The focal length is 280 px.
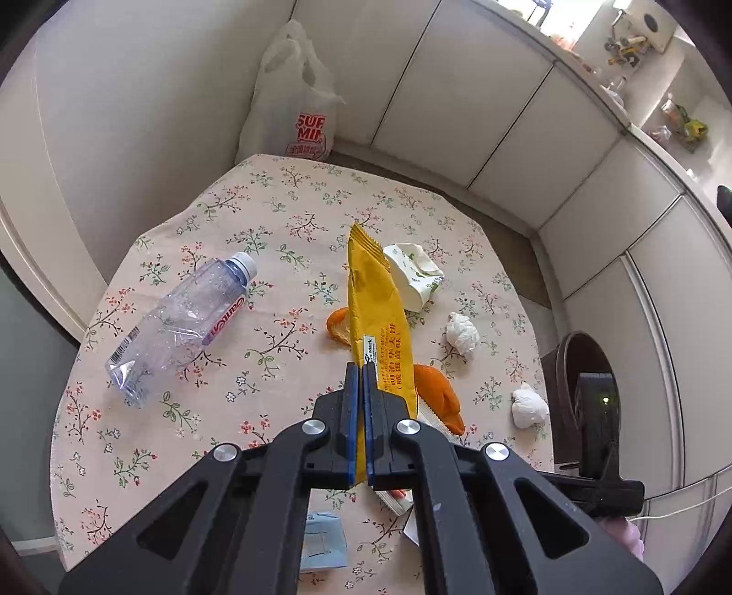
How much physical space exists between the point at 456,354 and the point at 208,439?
0.29 m

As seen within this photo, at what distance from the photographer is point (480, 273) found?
1.437ft

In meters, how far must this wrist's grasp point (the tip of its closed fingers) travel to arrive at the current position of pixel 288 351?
0.16

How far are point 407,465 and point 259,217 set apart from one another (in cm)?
35.2

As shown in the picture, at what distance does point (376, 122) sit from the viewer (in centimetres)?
81.3

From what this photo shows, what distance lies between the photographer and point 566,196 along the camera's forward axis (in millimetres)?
873

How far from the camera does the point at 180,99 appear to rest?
34.1 centimetres

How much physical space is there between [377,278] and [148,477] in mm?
257

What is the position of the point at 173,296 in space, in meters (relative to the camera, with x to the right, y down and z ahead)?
(-0.165, -0.006, 0.209)

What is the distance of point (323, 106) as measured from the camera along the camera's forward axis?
63.5cm

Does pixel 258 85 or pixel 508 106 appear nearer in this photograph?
pixel 258 85

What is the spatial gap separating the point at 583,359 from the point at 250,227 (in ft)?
2.20

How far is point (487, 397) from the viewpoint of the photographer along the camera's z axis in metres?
0.32

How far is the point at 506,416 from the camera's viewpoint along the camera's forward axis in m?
0.31

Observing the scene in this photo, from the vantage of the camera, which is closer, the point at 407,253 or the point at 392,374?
the point at 392,374

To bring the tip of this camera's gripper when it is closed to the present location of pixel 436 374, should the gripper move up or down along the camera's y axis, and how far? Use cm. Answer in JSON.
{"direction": "down", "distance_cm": 3.8}

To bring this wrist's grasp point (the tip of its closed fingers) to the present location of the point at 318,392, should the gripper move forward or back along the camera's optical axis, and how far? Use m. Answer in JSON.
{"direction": "forward", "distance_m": 0.129}

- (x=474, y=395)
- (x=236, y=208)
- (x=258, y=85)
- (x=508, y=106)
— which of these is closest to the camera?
(x=474, y=395)

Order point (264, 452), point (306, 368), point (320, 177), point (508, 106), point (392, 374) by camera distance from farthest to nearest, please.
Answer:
point (508, 106) > point (320, 177) > point (306, 368) > point (392, 374) > point (264, 452)

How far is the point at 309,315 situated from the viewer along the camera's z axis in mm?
299

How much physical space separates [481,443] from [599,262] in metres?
0.84

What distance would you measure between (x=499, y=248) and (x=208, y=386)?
1061 mm

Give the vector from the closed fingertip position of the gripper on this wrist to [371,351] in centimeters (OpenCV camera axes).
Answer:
(0.5, -1.2, 0.3)

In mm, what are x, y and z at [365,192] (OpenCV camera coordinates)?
(7, -183, 446)

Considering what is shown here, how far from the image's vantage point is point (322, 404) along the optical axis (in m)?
0.09

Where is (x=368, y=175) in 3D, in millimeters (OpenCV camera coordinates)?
(15, -234, 480)

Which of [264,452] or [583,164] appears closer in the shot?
[264,452]
